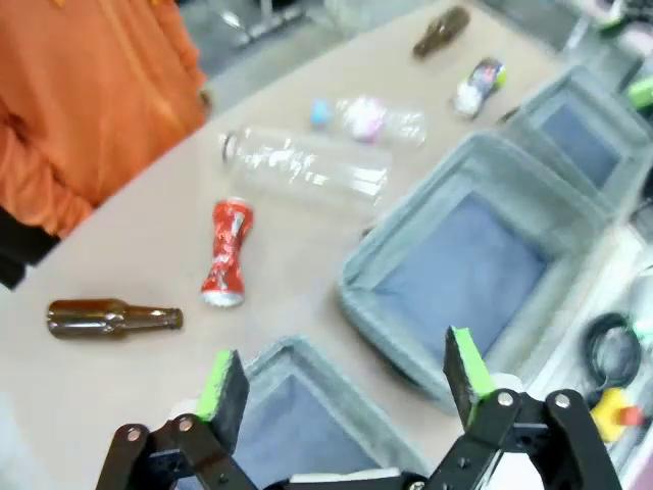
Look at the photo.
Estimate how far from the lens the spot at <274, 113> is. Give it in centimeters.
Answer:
55.6
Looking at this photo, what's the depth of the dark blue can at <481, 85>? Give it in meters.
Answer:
0.536
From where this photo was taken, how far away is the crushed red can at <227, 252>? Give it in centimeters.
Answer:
42.4
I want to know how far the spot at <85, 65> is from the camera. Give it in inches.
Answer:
15.1
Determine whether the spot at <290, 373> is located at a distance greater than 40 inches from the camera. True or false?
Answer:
False.
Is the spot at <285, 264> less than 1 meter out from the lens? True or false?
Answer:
True.
